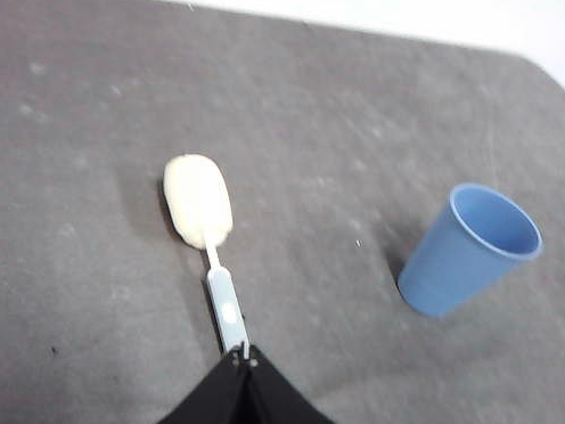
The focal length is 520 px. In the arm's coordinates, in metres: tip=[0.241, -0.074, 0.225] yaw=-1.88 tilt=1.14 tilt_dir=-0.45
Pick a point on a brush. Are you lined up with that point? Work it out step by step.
Brush: at (205, 229)
Going straight down, the gripper lands: below the picture
Error right in the picture ≈ 0.021 m
Error up in the picture ≈ 0.239 m
Picture right, in the arm's axes = (cos(yaw), sin(yaw)) = (cos(-1.88), sin(-1.88)) = (-0.304, -0.953)
Picture up, in the arm's axes = (-sin(yaw), cos(yaw)) = (0.953, -0.304)
Move = error right × picture right + error up × picture up = 0.021 × (-0.304, -0.953) + 0.239 × (0.953, -0.304) = (0.221, -0.093) m
Target = tip + move = (0.241, -0.074) + (0.221, -0.093) = (0.462, -0.167) m
Distance to move = √(0.221² + (-0.093)²) = 0.240 m
Lined up (within 0.02 m)? 0.240 ≥ 0.02, so no
